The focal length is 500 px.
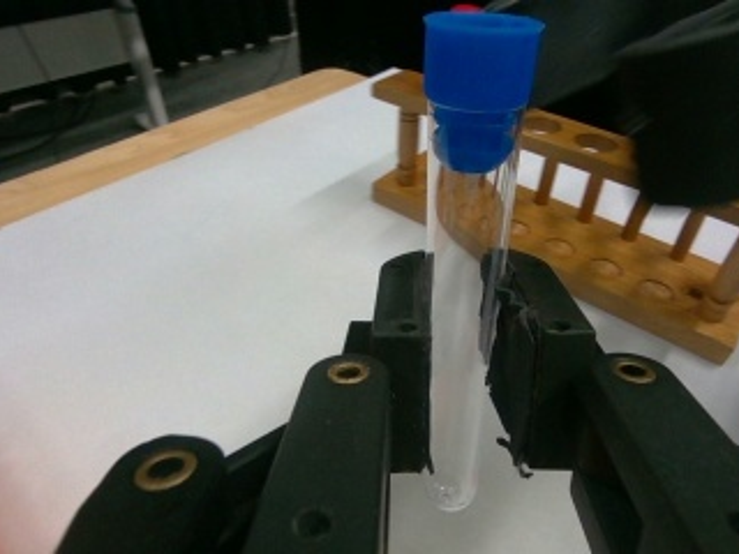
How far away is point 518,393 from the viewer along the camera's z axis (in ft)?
0.260

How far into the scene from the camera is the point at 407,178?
345 millimetres

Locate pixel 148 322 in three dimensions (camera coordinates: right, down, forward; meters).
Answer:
(-0.116, 0.024, 0.277)

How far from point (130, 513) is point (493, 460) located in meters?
0.186

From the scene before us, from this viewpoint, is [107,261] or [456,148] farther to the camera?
[107,261]

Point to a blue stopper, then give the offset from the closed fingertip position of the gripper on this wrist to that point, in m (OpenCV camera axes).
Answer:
(481, 88), offset (-0.006, -0.030, -0.054)

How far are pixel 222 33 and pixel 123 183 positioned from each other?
2.167m

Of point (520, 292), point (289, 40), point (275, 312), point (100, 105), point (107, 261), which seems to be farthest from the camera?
point (289, 40)

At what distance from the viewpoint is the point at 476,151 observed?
6.3 cm

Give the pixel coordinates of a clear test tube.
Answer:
(458, 312)

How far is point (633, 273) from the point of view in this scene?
0.916ft

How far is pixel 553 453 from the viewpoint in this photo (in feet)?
0.259

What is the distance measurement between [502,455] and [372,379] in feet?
0.551

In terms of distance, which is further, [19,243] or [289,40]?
[289,40]

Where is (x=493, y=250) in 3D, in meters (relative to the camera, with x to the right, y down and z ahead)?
(0.018, -0.004, 0.073)

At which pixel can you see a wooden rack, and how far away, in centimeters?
(603, 248), 29.6 centimeters

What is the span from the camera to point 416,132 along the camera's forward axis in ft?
1.062

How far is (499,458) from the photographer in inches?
8.39

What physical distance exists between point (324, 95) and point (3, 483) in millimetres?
446

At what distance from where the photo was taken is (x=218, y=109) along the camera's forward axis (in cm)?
52.4
